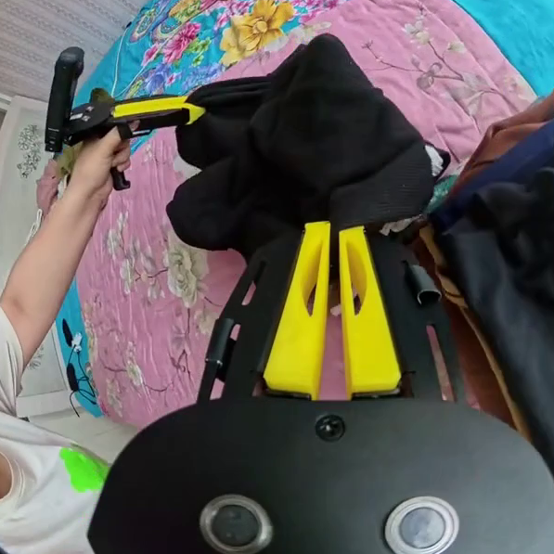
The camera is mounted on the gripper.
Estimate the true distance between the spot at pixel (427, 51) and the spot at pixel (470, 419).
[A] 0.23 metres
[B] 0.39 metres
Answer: B
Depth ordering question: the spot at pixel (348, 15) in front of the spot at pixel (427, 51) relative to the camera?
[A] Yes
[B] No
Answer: B
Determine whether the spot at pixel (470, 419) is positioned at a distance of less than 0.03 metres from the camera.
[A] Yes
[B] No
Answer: B
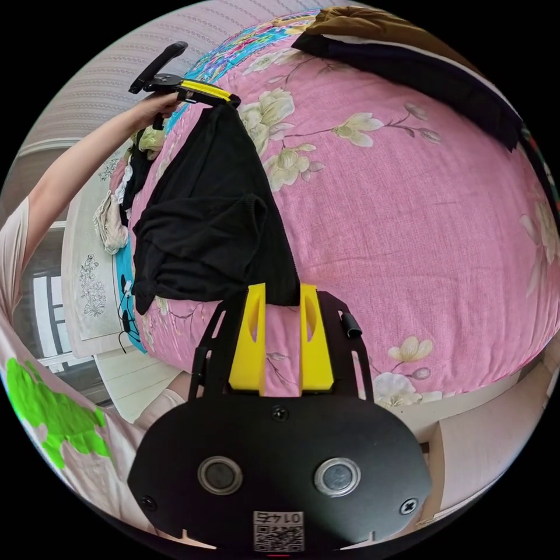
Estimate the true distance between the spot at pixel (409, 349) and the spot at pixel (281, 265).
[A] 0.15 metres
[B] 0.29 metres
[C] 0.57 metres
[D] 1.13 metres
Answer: A
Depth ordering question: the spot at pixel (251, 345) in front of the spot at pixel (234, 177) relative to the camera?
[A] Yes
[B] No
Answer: A
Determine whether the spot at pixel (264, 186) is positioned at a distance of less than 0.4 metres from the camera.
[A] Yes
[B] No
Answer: A
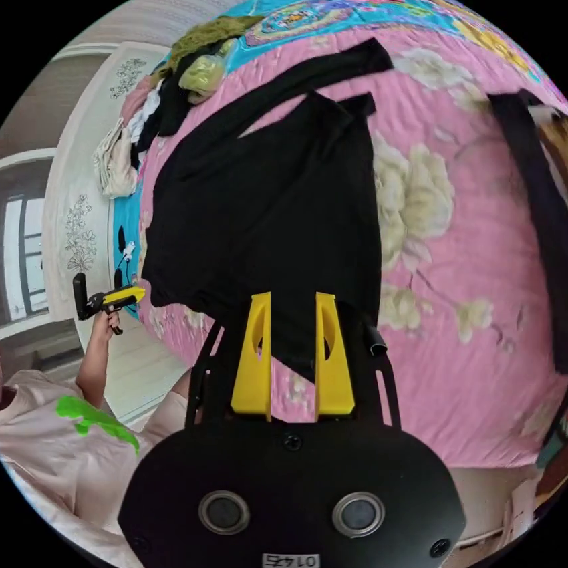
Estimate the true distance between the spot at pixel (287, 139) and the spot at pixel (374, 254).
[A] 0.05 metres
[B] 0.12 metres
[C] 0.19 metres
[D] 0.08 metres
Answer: C
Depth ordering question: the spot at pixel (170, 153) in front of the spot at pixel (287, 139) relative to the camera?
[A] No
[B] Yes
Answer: A
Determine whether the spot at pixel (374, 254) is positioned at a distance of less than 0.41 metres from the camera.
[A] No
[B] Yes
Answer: B
